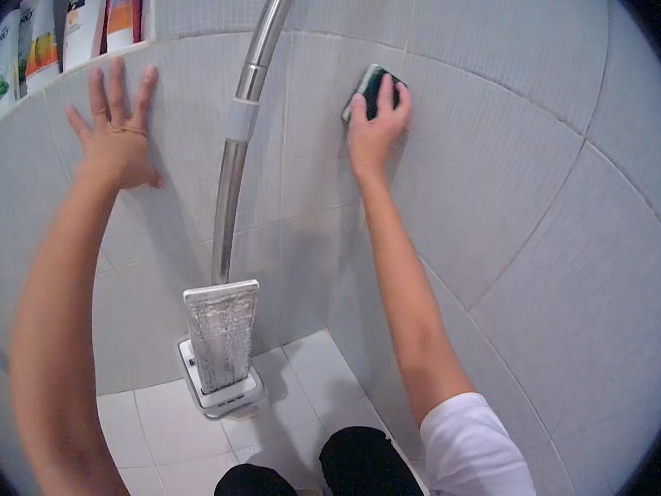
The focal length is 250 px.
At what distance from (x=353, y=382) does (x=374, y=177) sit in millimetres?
720

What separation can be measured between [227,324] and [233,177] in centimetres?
20.8

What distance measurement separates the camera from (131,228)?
272 millimetres

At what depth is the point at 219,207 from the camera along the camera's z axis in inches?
9.15

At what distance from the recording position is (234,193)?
0.757 feet

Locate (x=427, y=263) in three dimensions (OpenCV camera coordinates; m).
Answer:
(0.161, 0.025, 0.399)

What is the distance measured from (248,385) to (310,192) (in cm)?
38.3

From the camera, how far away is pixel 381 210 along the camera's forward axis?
0.311 metres

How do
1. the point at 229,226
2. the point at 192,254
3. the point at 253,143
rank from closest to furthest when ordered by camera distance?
1. the point at 229,226
2. the point at 253,143
3. the point at 192,254

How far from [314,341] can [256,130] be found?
76.7cm

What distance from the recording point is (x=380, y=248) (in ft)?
1.024

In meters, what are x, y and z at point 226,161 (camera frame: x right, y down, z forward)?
(-0.093, -0.079, 0.205)

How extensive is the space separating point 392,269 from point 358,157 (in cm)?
14.6

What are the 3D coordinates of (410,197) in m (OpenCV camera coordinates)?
(0.130, -0.081, 0.392)

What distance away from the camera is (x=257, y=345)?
2.444ft

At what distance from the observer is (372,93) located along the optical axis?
29.2 centimetres

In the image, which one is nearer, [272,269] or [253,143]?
[253,143]

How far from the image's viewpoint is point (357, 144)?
12.00 inches

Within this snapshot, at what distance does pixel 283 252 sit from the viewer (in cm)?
49.1

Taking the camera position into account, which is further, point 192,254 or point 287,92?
point 192,254

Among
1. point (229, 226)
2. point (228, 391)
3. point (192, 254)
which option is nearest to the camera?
point (229, 226)

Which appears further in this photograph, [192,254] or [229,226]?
[192,254]

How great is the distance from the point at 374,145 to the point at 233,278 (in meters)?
0.346
